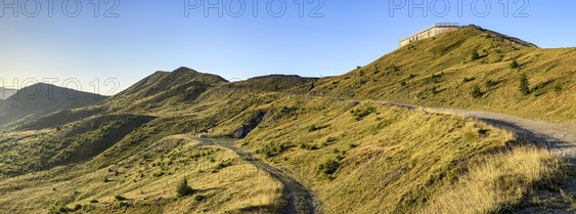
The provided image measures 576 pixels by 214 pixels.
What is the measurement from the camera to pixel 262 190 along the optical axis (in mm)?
21846

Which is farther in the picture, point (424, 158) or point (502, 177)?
point (424, 158)

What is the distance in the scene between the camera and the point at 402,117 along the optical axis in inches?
1261

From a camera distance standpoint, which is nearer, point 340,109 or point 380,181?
point 380,181

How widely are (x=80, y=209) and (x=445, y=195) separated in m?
32.2

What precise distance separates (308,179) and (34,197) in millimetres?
42771

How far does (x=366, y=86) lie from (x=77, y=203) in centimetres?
5309

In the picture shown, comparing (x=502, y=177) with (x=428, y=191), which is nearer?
(x=502, y=177)

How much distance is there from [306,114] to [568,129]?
39439mm

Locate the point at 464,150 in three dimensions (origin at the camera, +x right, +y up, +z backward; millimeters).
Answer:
(8490, -2064, -17455)

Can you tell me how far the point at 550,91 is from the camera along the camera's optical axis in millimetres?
31797

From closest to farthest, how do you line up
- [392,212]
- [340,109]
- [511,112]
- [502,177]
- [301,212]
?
[502,177], [392,212], [301,212], [511,112], [340,109]

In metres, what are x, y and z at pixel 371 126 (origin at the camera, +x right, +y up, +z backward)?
(7.84, -1.82, -33.95)

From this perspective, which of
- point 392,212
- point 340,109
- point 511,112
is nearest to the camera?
point 392,212

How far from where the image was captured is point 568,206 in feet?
32.1

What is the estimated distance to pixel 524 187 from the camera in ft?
35.5

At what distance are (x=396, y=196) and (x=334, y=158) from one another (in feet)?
34.6

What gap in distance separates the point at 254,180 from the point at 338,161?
6096 millimetres

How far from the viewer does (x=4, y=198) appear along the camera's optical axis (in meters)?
50.5

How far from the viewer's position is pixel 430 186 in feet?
51.1

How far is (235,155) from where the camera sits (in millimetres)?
39305

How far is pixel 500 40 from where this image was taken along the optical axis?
72340mm

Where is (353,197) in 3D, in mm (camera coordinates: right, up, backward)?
(3400, -4679, -18834)
